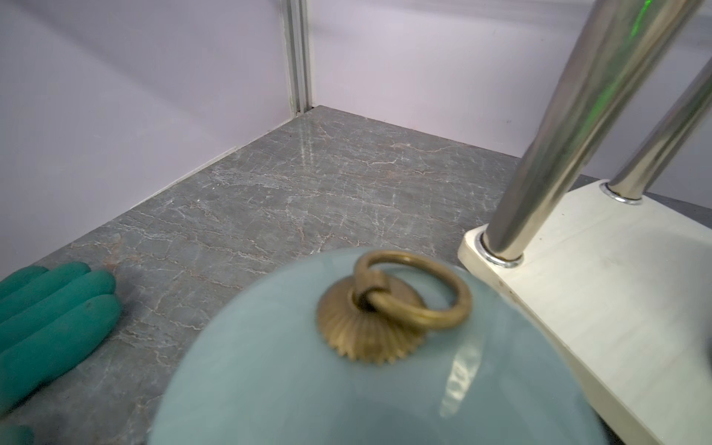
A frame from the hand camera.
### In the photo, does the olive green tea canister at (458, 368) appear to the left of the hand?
No.

